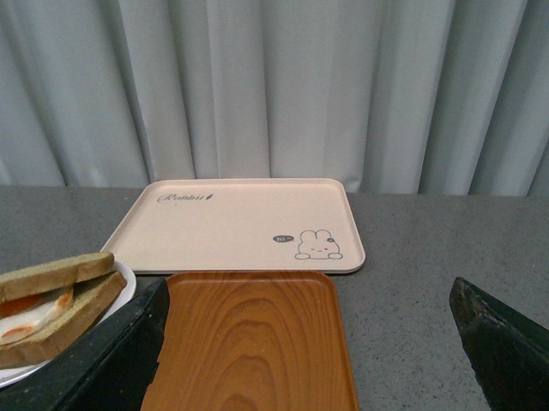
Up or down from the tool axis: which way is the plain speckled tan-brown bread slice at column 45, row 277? Move the gripper down.
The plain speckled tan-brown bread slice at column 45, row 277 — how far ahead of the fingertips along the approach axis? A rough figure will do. 0.18 meters or so.
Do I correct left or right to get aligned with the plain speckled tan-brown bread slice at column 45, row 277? Left, judging by the image.
